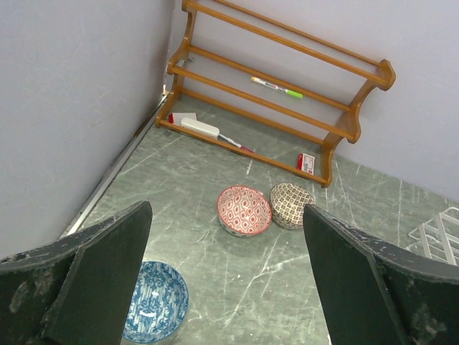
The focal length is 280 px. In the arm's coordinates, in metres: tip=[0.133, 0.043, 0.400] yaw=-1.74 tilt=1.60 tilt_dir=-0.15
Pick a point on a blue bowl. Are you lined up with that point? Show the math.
Blue bowl: pixel (158, 308)
Where the gripper would land, going straight down: below the picture
Offset right in the picture ≈ -0.005 m
Offset up in the picture ≈ 0.056 m
Picture right, in the arm's axes = (cos(yaw), sin(yaw)) = (cos(-1.74), sin(-1.74)) = (-0.168, -0.986)
Picture up, in the arm's axes = (-sin(yaw), cos(yaw)) = (0.986, -0.168)
Move = offset right * picture right + offset up * picture up = -0.005 * (-0.168, -0.986) + 0.056 * (0.986, -0.168) = (0.056, -0.004) m
New position = tip + move = (0.133, 0.043) + (0.056, -0.004) = (0.189, 0.039) m
Length of the move = sqrt(0.056^2 + (-0.004)^2) = 0.056 m
Lined up (within 0.02 m)? 0.056 >= 0.02, so no
